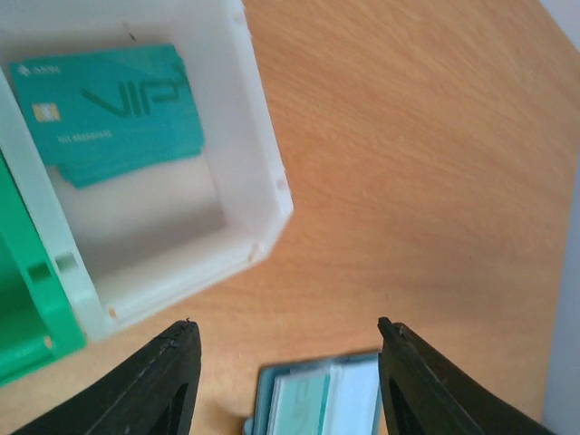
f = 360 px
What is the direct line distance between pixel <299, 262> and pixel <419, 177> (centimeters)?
about 18.6 cm
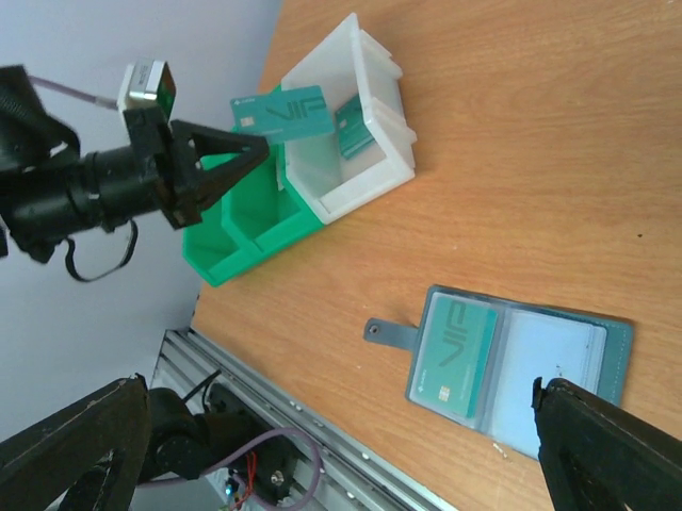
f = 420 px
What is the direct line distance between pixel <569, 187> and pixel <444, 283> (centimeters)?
about 12.4 cm
